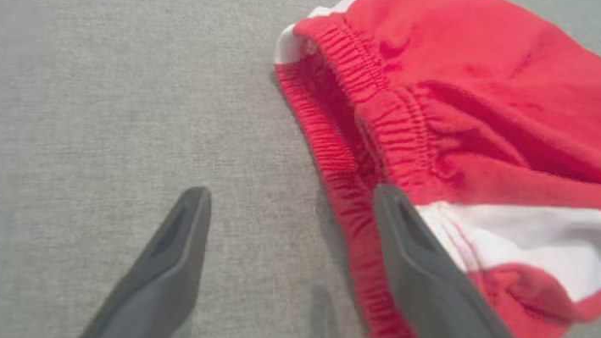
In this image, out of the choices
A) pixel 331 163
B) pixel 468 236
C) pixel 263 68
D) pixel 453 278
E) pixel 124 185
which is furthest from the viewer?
pixel 263 68

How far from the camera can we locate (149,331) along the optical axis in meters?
0.069

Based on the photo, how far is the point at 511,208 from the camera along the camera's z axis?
5.44 inches

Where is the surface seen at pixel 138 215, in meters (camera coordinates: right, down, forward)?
(-0.056, 0.016, 0.142)

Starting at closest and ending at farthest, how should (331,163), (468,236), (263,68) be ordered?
(468,236) < (331,163) < (263,68)

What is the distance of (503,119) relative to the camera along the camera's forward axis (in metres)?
0.148

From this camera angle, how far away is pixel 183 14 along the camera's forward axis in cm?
21.4

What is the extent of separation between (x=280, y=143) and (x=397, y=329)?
0.281ft

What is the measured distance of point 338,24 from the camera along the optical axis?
176mm

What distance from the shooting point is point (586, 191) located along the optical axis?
14.1 cm

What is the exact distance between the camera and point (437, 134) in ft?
0.476

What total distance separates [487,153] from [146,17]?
17.0 cm

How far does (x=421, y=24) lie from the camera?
200 millimetres

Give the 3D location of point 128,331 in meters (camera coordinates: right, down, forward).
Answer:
(-0.028, 0.027, 0.067)

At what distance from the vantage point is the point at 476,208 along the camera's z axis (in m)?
0.138

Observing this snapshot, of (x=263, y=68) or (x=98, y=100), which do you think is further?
(x=263, y=68)

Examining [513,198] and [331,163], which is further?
[331,163]

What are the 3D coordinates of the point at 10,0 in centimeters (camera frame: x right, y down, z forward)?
(-13.6, -7.9, 19.0)

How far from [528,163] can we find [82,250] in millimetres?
156

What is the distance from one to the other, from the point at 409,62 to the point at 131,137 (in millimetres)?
122

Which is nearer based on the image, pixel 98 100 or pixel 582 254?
pixel 582 254

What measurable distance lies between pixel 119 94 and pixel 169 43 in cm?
4.1

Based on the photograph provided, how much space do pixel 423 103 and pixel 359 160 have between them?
0.111 ft
